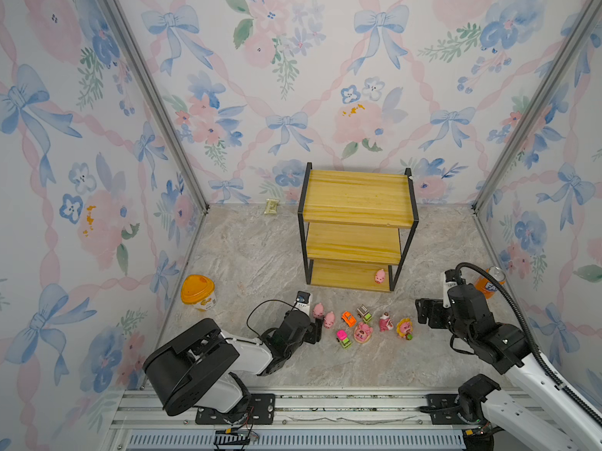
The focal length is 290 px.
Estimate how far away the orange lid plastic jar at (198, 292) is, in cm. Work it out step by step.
Edges: (198, 274), (198, 310)
Real size ≈ 11.0 cm
Apparent size = 310 − 274 = 36 px
Distance = focal length × real size / apparent size = 290 × 11.0 / 36 = 88.6 cm
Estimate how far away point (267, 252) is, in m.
1.081
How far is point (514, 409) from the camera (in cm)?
59.4
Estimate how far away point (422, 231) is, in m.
1.142
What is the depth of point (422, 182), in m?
1.170
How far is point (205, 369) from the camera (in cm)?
45.0
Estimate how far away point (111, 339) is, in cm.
72.7
